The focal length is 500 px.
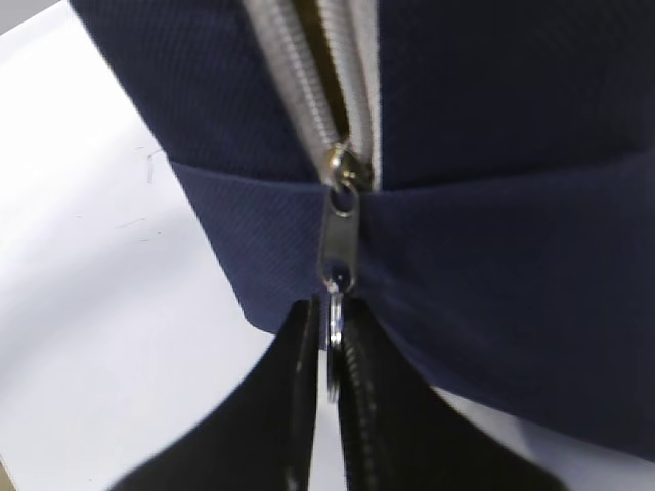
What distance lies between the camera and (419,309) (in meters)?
0.125

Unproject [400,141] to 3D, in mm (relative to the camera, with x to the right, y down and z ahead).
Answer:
(13, -15, 89)

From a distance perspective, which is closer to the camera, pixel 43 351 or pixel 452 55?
pixel 452 55

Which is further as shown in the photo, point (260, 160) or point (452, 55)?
point (260, 160)

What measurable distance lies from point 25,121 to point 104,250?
0.211 metres

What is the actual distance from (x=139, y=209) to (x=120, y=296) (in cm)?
6.0

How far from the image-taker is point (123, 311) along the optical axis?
0.777ft

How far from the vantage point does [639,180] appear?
0.086 metres

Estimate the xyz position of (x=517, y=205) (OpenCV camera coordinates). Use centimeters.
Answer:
(3.5, -0.4, 9.4)

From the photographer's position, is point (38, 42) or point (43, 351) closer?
point (43, 351)

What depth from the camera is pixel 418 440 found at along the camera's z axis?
6.6 cm

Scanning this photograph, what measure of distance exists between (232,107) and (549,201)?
62 millimetres

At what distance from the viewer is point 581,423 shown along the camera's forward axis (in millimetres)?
138

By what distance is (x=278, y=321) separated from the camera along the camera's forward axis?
16.8 cm

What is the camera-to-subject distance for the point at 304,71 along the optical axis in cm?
8.6

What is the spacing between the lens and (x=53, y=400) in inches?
8.41

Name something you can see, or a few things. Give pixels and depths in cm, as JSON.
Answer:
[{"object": "zipper slider", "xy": [339, 230], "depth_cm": 10.7}]
